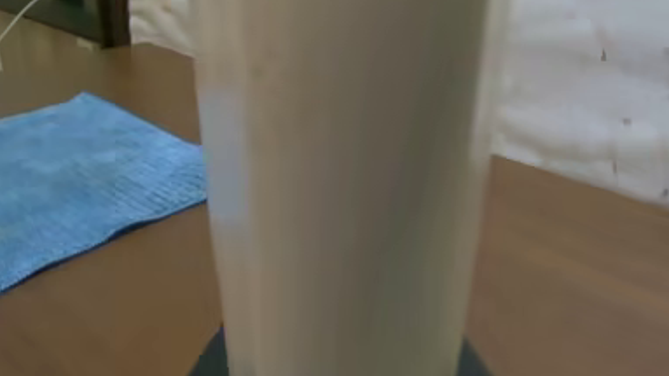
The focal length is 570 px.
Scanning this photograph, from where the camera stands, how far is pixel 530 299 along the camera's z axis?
363 mm

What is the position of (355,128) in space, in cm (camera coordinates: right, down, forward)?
(0.2, -0.5, 4.9)

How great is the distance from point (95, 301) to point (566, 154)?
1.288 ft

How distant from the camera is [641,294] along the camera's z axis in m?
0.37

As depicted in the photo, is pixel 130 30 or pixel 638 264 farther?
pixel 130 30

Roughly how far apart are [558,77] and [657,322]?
0.22m

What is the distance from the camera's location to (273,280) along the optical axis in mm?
56

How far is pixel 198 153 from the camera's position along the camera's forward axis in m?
0.53

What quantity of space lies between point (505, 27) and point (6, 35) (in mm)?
1273

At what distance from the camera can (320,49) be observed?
0.151 feet

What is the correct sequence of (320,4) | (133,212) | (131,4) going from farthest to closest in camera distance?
(131,4)
(133,212)
(320,4)

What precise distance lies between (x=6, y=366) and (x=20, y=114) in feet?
1.27

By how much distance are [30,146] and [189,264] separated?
0.27 meters

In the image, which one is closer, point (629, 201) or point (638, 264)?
point (638, 264)

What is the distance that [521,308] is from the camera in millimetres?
357

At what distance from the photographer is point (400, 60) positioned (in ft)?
0.15

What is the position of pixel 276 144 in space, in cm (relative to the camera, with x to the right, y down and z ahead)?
(-0.5, -0.4, 5.0)

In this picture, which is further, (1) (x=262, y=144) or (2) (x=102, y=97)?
(2) (x=102, y=97)

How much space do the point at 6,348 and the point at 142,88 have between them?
0.44m

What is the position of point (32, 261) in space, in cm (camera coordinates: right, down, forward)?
(-20.2, 4.9, 38.8)

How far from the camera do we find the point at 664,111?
43.8cm

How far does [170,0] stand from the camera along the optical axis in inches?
32.26

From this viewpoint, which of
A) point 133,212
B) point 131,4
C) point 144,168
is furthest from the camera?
point 131,4
